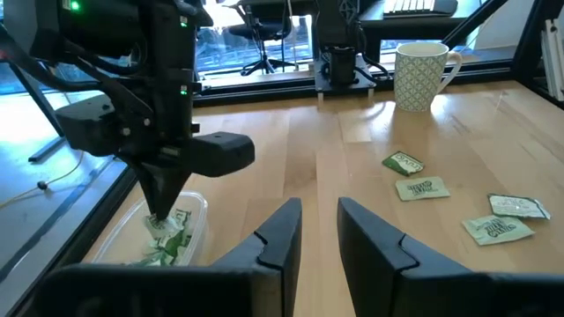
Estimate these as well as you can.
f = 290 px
Which has the larger distance to the camera, the surface at (178, 27) or the surface at (516, 214)? surface at (516, 214)
The surface at (241, 190) — depth (millimeters)? 411
Need depth of the surface at (392, 40) from the camera. In millimeters, please. 882
Guess how far the surface at (531, 141) is from the lens. In millimeters, please. 424
Check: the surface at (504, 30) nearer than 6000 millimeters to camera? Return a boolean. true
